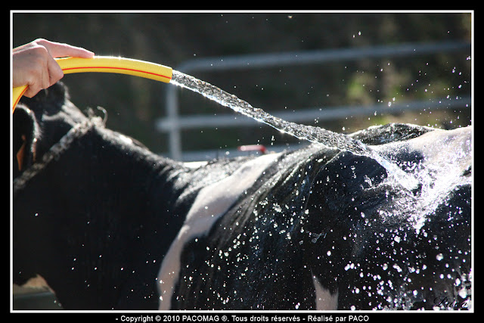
The z-distance from the camera to the stream of water is 1.98m.
From the lens, the spot at pixel (226, 210) is about 2.17m away.
Relative to the camera, the wet black cow sits at a depth of 2.12m.
The estimated depth of the spot at pixel (459, 243) from the camera is 1.73m.
The depth of the spot at pixel (79, 171) is 2.37m.
